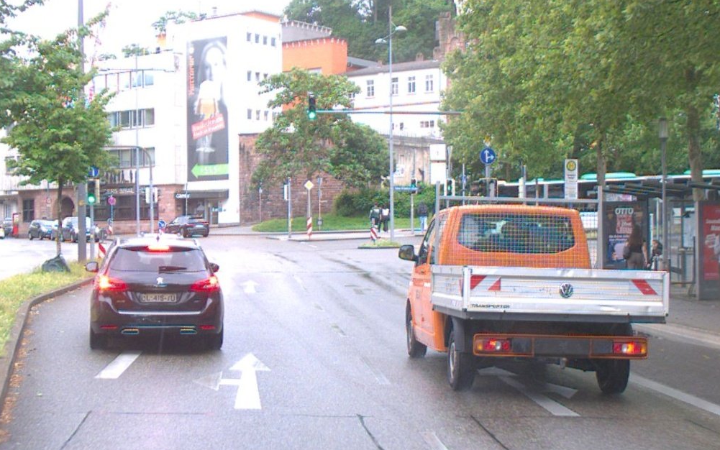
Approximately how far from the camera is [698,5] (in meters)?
20.6

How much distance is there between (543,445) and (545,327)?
318cm

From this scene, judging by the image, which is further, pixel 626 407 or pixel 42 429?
pixel 626 407

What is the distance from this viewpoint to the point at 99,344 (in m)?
14.5

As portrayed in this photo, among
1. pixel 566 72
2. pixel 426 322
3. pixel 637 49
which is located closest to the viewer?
pixel 426 322

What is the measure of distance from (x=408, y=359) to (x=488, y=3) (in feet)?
77.4

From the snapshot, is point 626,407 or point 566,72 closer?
point 626,407

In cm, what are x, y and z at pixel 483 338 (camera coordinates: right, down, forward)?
(120, 105, 1134)

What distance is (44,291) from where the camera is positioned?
26347mm

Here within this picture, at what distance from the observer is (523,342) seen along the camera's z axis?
36.1 feet

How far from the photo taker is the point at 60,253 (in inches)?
1322

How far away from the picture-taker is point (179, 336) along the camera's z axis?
46.7ft

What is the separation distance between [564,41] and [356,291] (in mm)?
8267

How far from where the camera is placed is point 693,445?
364 inches

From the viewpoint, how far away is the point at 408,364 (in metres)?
14.8

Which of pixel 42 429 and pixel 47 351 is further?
pixel 47 351

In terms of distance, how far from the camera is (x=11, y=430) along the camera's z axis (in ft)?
29.8

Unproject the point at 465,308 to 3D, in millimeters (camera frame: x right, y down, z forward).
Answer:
(1015, 760, 11230)

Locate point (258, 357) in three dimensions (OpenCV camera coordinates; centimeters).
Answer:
(-131, 163, 1487)

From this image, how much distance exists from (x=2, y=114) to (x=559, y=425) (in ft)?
37.3

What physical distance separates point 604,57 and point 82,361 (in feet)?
46.7

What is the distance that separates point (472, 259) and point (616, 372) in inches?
80.5

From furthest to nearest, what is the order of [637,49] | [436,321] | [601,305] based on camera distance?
[637,49] → [436,321] → [601,305]
